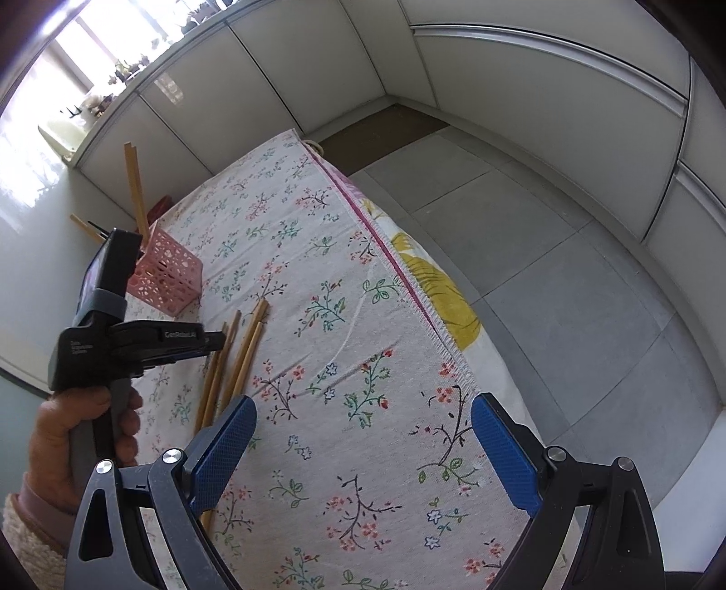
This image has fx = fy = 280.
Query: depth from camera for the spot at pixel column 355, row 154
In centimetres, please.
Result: About 87.9 centimetres
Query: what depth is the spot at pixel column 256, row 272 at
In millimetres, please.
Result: About 284 millimetres
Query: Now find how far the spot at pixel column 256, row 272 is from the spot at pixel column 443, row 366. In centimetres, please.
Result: About 21.9 centimetres
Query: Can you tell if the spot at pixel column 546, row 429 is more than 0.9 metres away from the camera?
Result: No
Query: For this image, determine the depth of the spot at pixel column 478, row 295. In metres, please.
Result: About 0.508 metres
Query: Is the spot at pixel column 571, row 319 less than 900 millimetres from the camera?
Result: Yes
